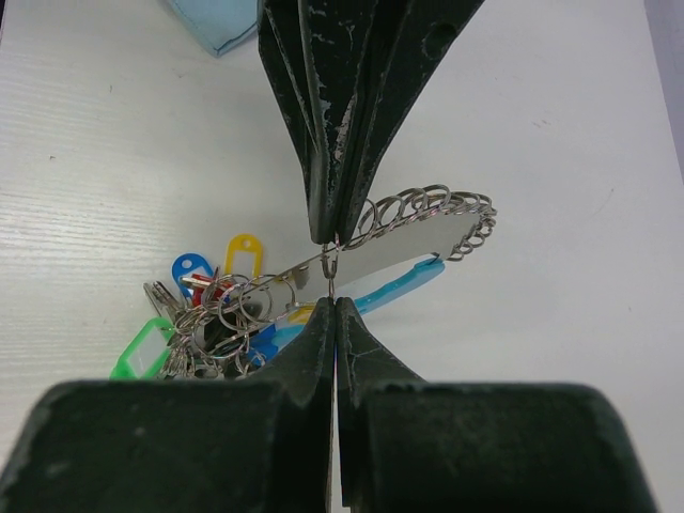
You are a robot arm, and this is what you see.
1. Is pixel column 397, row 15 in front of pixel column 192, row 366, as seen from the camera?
Yep
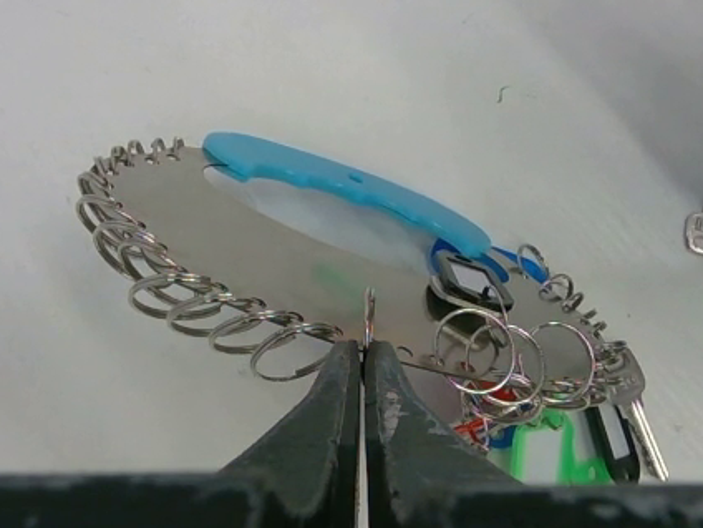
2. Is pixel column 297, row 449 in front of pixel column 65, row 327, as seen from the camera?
Yep
